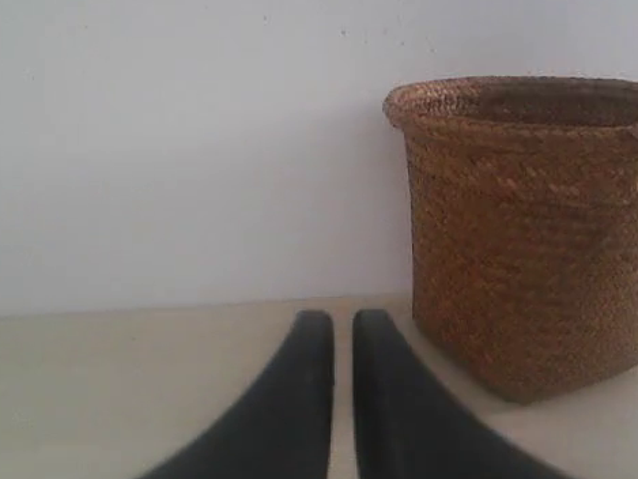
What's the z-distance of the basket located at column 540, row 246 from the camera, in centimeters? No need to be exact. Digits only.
48
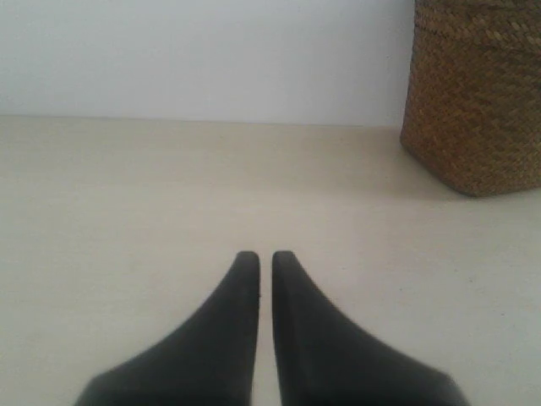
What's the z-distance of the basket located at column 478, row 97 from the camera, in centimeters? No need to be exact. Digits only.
45
